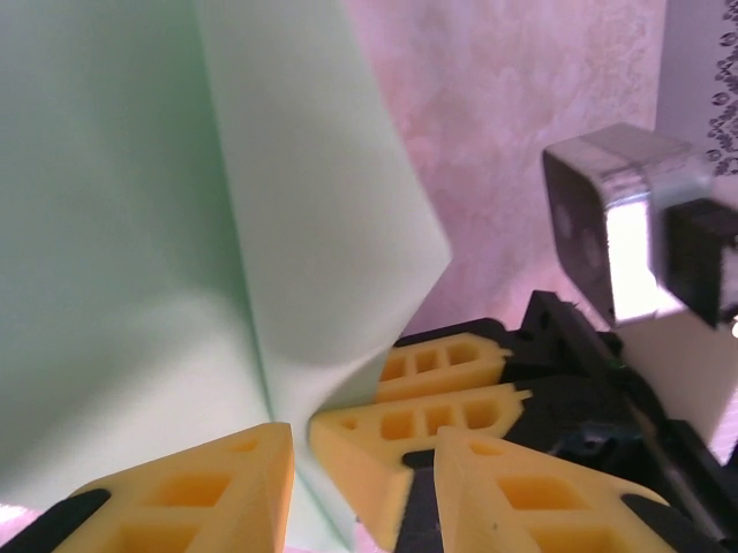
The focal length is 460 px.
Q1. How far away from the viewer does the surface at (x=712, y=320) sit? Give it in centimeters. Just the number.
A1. 8.5

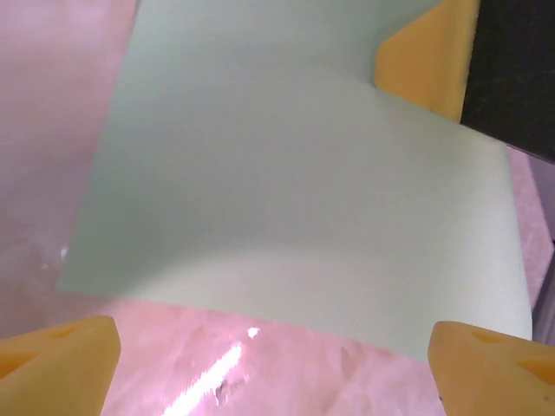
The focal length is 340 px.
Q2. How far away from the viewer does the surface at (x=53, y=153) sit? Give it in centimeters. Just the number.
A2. 11.3

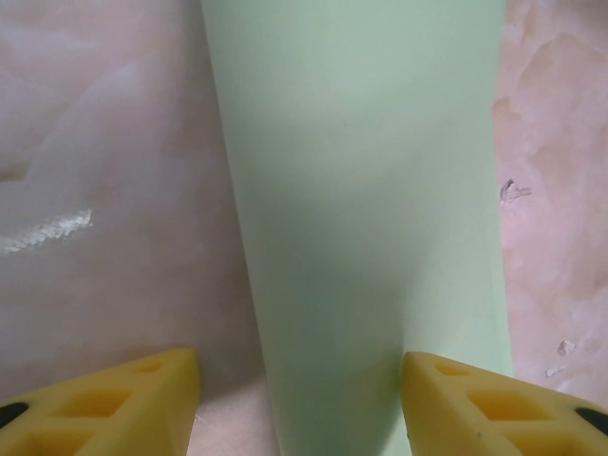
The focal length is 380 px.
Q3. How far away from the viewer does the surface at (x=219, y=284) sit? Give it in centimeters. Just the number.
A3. 9.5

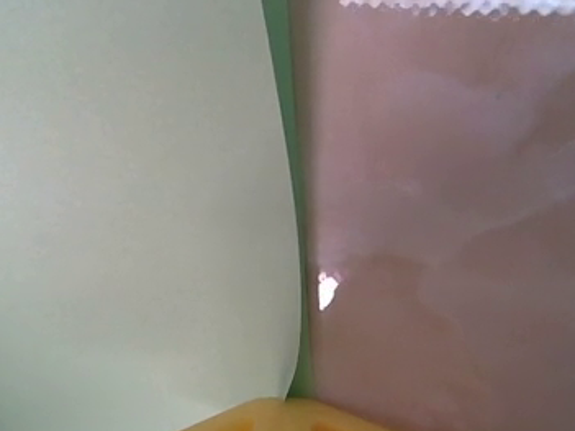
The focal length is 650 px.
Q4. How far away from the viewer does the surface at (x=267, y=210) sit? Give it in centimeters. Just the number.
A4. 8.0

